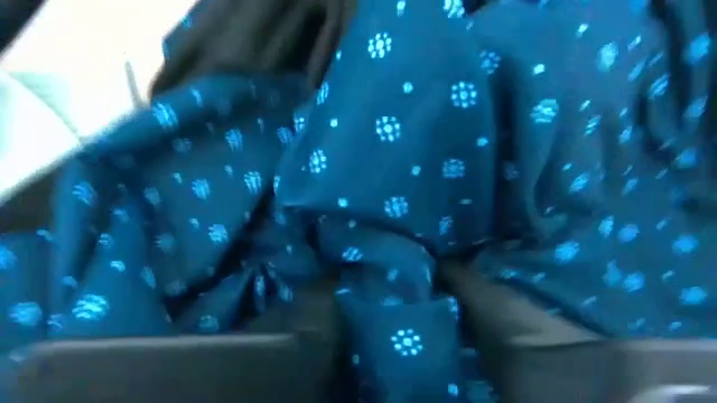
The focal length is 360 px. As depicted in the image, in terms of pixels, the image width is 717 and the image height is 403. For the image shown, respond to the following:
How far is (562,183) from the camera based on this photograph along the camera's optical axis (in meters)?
0.112

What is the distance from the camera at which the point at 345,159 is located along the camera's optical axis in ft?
0.295

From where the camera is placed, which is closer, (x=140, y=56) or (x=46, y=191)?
(x=46, y=191)

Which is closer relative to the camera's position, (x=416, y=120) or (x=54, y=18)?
(x=416, y=120)

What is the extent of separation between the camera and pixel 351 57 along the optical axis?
0.291 ft

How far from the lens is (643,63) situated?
122mm

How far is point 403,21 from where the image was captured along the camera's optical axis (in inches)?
3.36

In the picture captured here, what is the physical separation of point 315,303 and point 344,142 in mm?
40

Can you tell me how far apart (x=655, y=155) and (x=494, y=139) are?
0.080 meters

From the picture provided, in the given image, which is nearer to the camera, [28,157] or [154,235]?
[154,235]

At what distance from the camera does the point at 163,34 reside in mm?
171

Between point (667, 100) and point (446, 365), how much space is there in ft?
0.418

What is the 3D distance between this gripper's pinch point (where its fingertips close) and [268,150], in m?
0.053

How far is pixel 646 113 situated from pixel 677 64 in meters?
0.020

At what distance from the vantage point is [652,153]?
130 mm

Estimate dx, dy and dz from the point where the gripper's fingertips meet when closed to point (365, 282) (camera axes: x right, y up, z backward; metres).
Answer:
(-0.009, 0.000, 0.021)

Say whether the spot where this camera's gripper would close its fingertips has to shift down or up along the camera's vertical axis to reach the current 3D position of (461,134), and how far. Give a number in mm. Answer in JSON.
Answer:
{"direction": "up", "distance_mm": 37}

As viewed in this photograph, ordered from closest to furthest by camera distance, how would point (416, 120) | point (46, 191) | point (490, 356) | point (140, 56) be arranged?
point (490, 356) < point (416, 120) < point (46, 191) < point (140, 56)

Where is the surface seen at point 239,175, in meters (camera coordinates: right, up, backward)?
(-0.036, 0.009, -0.107)

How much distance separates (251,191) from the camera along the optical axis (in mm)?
106

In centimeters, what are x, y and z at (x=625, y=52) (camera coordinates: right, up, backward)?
(8.7, 5.0, -11.7)

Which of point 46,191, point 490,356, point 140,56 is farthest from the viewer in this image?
point 140,56

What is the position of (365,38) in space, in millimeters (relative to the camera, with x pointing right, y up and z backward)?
(1, 40, -87)

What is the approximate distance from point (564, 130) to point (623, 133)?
0.029m

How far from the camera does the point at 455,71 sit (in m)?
0.087

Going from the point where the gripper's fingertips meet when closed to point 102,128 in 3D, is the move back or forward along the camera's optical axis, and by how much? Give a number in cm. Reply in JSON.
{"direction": "forward", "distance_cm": 4.4}
